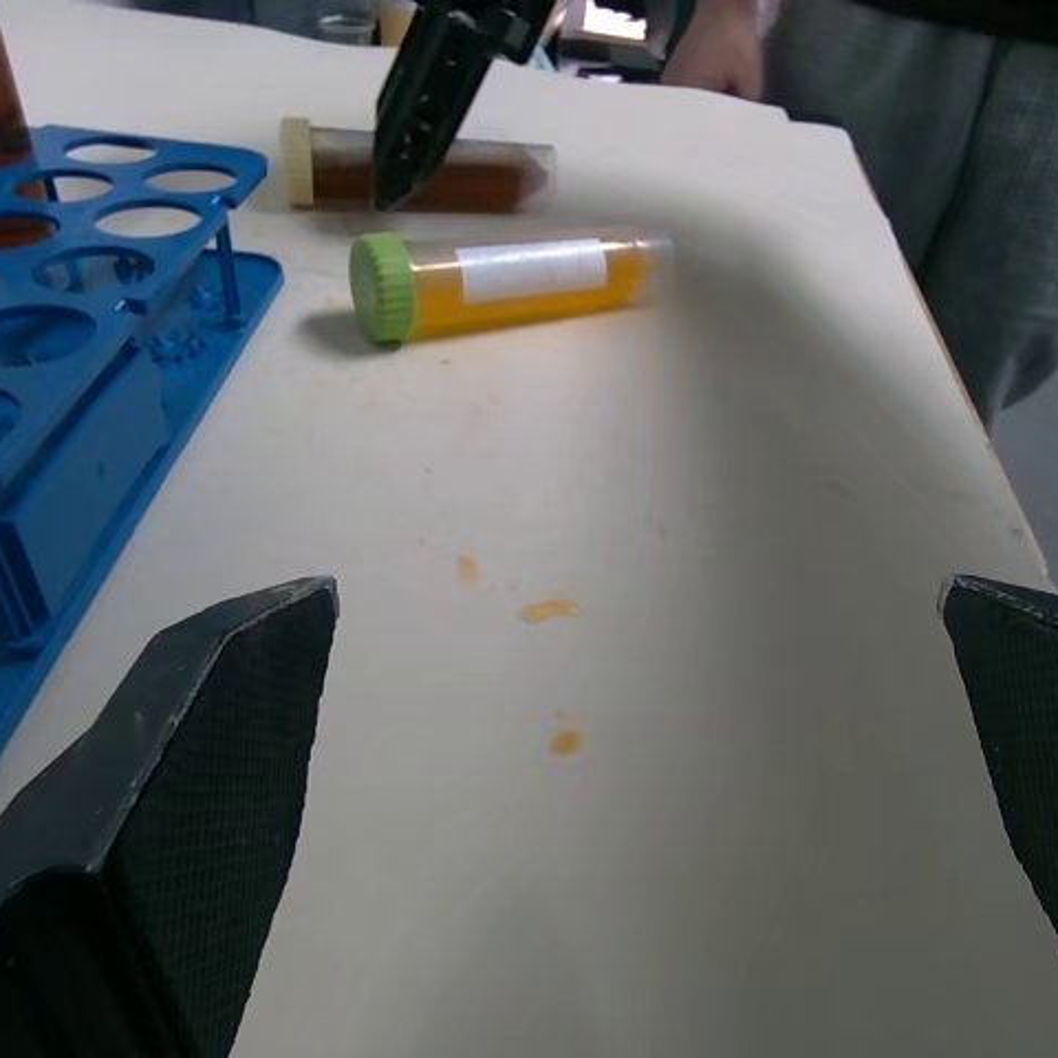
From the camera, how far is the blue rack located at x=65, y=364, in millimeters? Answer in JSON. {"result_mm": 183}
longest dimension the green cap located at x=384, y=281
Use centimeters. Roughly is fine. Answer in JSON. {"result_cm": 3}
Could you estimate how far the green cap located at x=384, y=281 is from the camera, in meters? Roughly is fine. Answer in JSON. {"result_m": 0.27}
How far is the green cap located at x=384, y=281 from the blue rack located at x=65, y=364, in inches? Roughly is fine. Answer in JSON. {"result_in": 4}
